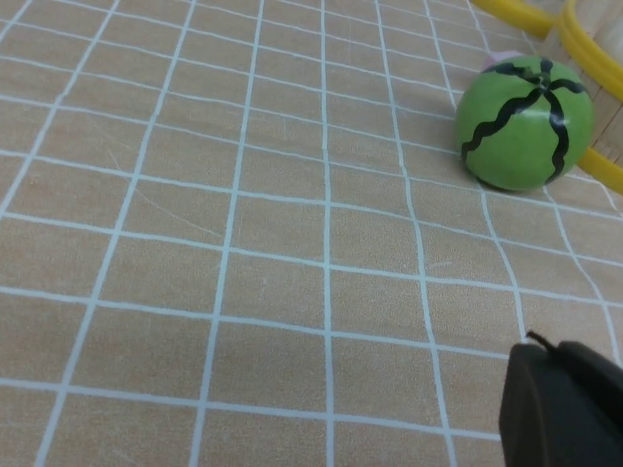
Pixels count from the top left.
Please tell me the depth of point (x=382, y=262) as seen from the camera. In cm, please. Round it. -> approximately 29 centimetres
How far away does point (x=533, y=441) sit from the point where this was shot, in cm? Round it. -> approximately 9 centimetres
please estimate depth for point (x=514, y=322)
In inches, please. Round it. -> approximately 11 inches
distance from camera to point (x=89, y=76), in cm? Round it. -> approximately 34 centimetres
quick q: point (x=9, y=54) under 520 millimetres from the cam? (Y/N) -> Y
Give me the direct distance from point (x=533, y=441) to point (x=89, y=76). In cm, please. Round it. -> approximately 32 centimetres
